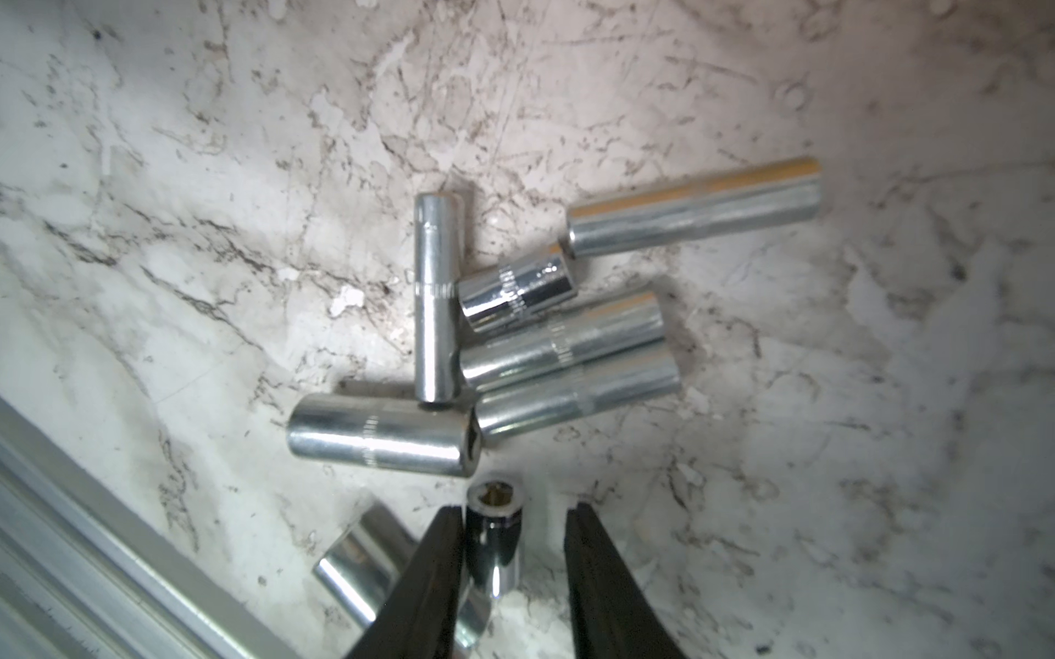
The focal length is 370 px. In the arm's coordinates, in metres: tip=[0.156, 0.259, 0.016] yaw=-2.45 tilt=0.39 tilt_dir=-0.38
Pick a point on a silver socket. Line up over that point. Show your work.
Silver socket: pixel (621, 323)
Going straight down, the gripper lands at: (518, 531)
Offset right in the picture ≈ 0.023 m
Offset up in the picture ≈ 0.051 m
Picture right, in the arm's axes = (cos(yaw), sin(yaw)) = (cos(-2.45), sin(-2.45)) = (-0.770, -0.638)
Picture up, in the arm's axes = (-sin(yaw), cos(yaw)) = (0.638, -0.770)
Move = offset right · picture right + offset up · picture up = 0.023 · (-0.770, -0.638) + 0.051 · (0.638, -0.770) = (0.015, -0.054) m
Target = tip + move = (0.156, 0.259) + (0.015, -0.054) = (0.171, 0.205) m
Distance to move = √(0.015² + (-0.054)²) = 0.056 m
Lined up already (within 0.02 m)? 0.056 ≥ 0.02, so no
